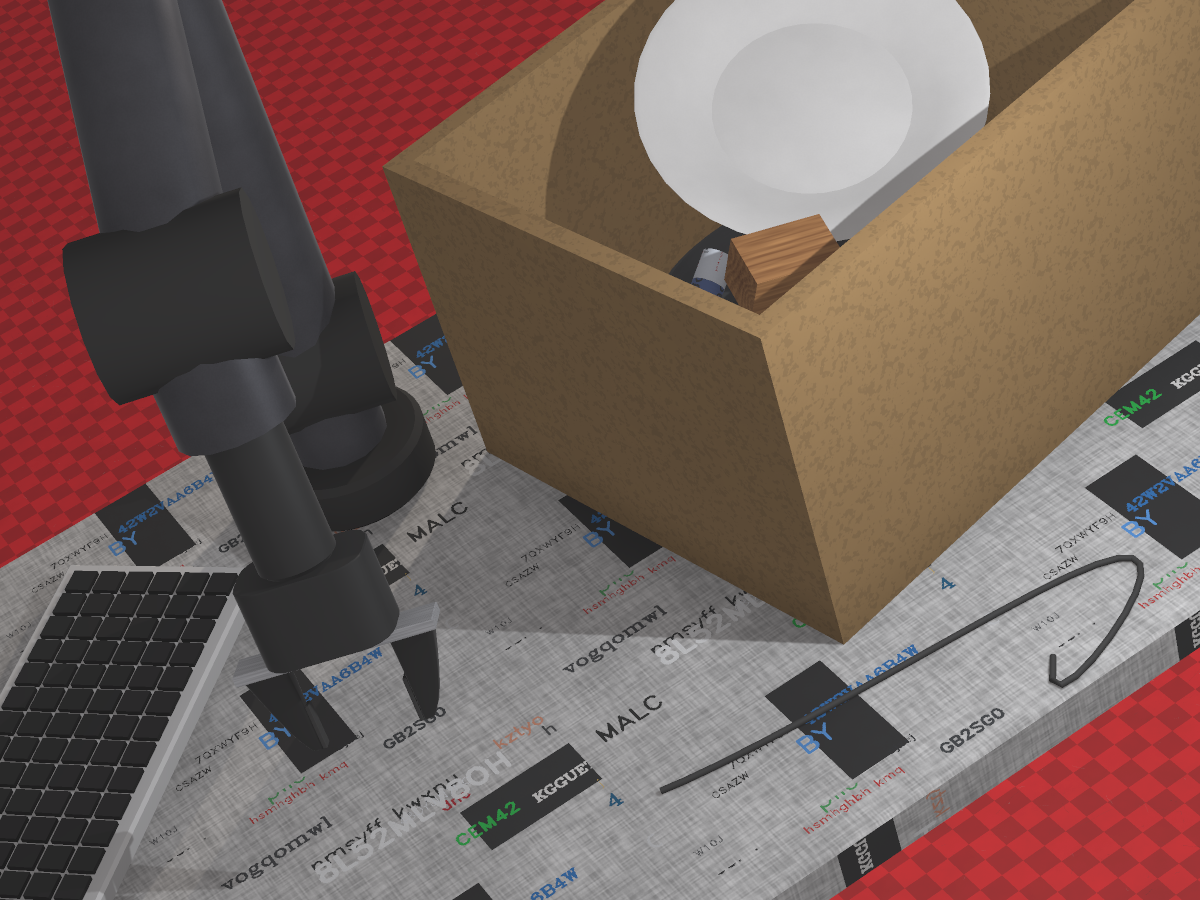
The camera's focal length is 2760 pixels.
The block at [776, 260] lies at roughly 4.8 ft from the camera.
The plate at [807, 105] appears at a camera distance of 5.1 ft.
The real-world distance between the plate at [807, 105] and the point at [79, 191] is approximately 7.8 ft.
The point at [962, 234] lies at roughly 4.7 ft from the camera.
